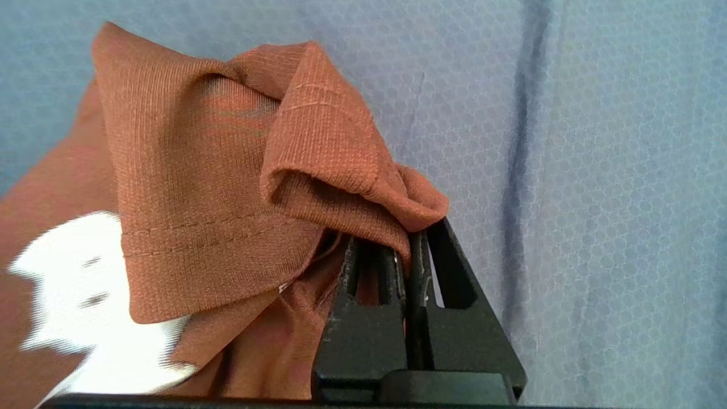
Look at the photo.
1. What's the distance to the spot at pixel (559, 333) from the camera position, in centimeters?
Roughly 18.3 centimeters
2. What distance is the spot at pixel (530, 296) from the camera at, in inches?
Roughly 7.3 inches
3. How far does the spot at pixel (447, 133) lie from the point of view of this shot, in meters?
Roughly 0.196 meters
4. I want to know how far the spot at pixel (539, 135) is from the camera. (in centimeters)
Roughly 20.4 centimeters
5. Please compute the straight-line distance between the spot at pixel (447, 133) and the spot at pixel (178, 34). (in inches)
Roughly 5.8 inches
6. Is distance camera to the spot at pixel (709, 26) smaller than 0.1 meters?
No
